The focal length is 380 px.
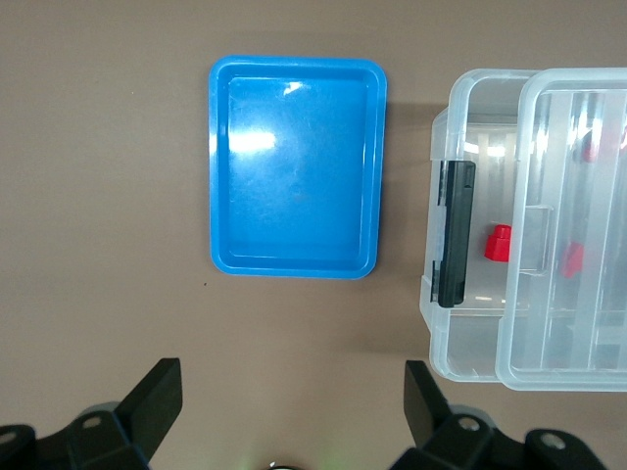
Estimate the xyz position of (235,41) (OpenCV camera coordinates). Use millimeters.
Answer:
(-123, -301, 574)

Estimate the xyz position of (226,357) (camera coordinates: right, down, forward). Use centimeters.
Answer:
(-15.8, 20.9, 66.6)

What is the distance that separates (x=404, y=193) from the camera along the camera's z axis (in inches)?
24.21

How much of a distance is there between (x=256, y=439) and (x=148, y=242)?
40.5cm

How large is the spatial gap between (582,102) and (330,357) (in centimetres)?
51.9

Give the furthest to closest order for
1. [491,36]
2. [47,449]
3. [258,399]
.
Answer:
[258,399] → [491,36] → [47,449]

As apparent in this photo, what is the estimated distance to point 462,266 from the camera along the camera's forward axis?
46.2 centimetres

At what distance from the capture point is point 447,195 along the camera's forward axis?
452 millimetres

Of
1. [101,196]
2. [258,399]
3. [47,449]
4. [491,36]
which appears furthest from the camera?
[258,399]

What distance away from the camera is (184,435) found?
69.3cm

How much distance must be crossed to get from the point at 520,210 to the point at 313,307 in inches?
14.14

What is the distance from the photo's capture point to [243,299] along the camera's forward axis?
2.121ft

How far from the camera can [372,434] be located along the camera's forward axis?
693 mm

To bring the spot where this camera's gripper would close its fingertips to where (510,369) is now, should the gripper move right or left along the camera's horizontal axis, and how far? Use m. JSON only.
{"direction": "right", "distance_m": 0.262}

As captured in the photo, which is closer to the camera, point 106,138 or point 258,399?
point 106,138

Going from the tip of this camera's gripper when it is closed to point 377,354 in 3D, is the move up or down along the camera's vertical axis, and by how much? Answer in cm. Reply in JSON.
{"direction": "down", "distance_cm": 14.1}

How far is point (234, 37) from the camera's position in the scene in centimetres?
57.3

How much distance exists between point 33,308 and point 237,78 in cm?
52.3

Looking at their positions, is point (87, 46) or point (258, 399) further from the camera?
point (258, 399)

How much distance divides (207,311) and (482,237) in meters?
0.479

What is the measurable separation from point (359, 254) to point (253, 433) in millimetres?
386

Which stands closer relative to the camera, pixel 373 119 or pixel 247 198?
pixel 373 119

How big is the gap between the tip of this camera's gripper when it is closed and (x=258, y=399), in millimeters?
570

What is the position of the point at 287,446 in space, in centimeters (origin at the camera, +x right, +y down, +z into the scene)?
(-5.4, 38.4, 69.7)

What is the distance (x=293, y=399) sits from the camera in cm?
68.0

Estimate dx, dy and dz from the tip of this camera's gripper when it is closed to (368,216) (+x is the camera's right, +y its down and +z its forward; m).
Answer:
(0.093, -0.098, 0.437)

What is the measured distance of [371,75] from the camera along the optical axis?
0.557 metres
